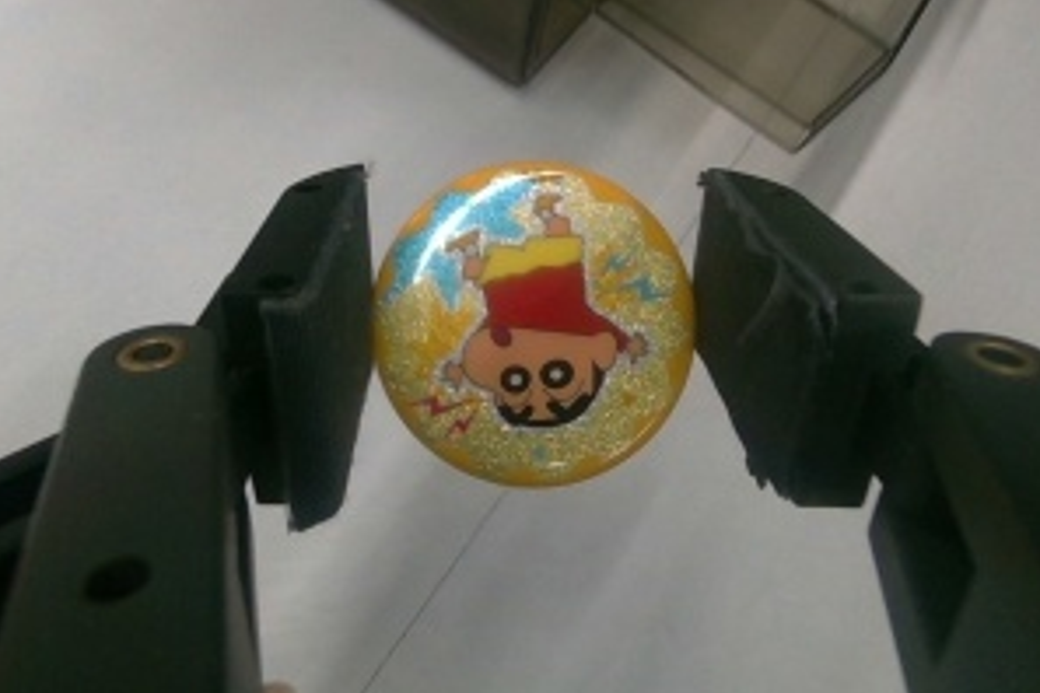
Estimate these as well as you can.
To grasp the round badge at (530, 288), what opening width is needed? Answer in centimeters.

roughly 3.9 centimeters

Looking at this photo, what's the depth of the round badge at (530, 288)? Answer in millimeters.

roughly 92 millimeters

